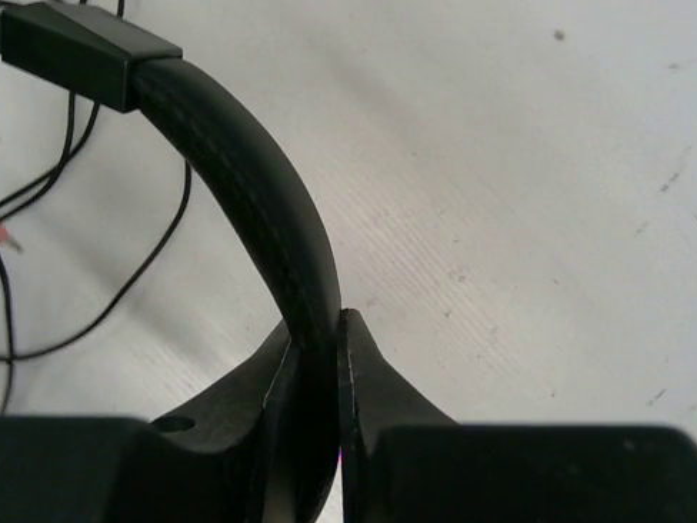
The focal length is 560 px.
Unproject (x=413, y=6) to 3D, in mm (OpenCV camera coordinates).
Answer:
(38, -151, 329)

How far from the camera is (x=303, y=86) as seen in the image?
1.074ft

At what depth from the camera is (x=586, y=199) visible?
1.105 feet

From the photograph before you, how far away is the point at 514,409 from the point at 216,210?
0.705ft

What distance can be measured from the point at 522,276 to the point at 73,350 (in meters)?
0.270

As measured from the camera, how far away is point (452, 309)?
13.21 inches

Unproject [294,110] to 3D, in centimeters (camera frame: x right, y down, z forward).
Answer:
(-3.1, -8.8, 32.8)

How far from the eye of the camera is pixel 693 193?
13.36 inches

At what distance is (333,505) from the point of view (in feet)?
1.106

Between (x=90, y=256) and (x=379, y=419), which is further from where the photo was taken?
(x=90, y=256)

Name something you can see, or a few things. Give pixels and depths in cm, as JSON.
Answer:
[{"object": "arched headband", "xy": [247, 167], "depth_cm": 10.1}]

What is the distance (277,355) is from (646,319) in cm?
30.0

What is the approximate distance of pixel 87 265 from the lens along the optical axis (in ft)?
1.067

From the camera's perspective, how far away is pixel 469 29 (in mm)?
330

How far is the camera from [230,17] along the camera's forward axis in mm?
324

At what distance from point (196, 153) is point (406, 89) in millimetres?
252

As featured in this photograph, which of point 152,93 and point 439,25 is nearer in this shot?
point 152,93

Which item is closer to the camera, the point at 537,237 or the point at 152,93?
the point at 152,93
